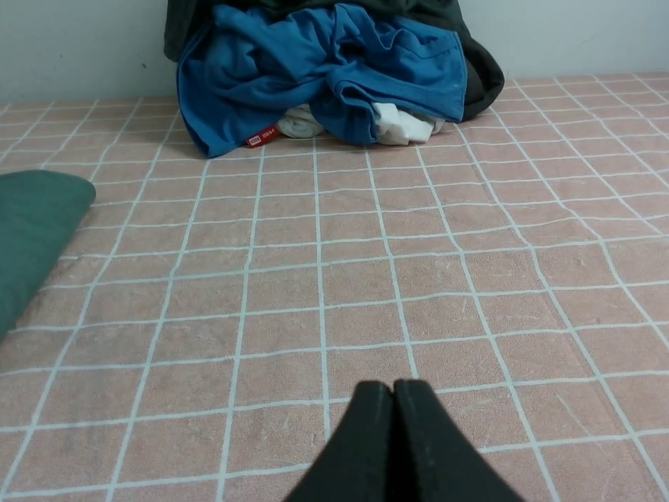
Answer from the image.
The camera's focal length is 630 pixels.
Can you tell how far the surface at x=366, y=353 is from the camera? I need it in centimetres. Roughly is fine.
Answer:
About 37 cm
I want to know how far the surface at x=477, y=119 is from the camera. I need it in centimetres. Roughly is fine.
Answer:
About 65 cm
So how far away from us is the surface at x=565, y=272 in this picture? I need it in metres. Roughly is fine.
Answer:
About 0.42 m
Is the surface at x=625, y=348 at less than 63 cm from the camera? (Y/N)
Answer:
Y
